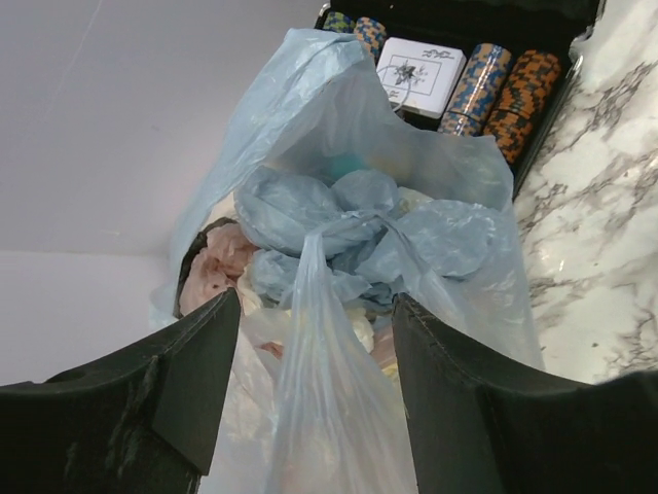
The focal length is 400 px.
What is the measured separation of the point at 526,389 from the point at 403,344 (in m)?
0.071

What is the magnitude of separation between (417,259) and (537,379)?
0.680 ft

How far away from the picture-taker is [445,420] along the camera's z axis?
8.5 cm

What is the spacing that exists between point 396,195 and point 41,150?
1.249ft

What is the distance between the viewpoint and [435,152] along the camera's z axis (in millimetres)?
317

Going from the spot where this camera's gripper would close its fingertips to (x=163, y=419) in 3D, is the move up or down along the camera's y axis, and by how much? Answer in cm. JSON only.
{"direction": "down", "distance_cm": 1.7}

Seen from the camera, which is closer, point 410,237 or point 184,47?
point 410,237

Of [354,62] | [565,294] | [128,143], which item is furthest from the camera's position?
[128,143]

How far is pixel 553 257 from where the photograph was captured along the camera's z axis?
0.380m

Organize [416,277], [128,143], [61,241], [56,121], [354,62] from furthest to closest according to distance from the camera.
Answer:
[61,241]
[128,143]
[56,121]
[416,277]
[354,62]

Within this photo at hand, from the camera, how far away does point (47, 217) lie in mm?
489

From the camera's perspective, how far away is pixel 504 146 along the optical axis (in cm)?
36.4

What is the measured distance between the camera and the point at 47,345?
0.431m

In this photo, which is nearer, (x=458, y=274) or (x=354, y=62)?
(x=354, y=62)

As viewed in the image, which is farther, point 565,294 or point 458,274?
point 565,294

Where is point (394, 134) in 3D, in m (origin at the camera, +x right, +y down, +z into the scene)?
(0.047, -0.089, 0.304)

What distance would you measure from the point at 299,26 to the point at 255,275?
14.26 inches

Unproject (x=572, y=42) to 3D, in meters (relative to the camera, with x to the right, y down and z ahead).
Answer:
(0.207, -0.180, 0.343)

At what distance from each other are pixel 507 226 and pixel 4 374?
18.61 inches

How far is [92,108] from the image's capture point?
428mm

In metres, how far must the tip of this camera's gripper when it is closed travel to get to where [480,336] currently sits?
0.162

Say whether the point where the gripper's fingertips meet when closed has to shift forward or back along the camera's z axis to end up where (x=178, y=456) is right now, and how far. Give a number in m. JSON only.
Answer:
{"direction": "back", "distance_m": 0.056}

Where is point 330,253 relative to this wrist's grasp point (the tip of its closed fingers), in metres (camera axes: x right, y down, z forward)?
(0.005, -0.017, 0.172)

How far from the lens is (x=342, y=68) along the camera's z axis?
0.156 meters

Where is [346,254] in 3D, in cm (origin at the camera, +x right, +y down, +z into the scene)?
(1.2, 0.2, 32.7)

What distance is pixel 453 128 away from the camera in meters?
0.388

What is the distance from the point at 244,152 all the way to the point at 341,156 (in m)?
0.171
